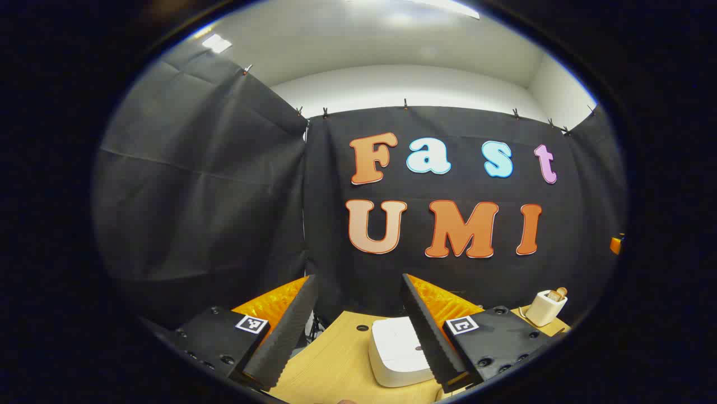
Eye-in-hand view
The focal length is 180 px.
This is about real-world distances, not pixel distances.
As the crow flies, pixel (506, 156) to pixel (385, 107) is 0.741 meters.
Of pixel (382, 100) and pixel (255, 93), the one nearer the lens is pixel (255, 93).
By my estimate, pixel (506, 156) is 0.646 meters from the camera.
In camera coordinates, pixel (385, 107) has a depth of 0.899 meters.
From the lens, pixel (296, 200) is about 0.910 meters away.
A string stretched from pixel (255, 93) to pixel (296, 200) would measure 0.669 meters.
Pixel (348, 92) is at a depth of 1.157 meters.
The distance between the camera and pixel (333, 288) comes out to 0.919 meters.
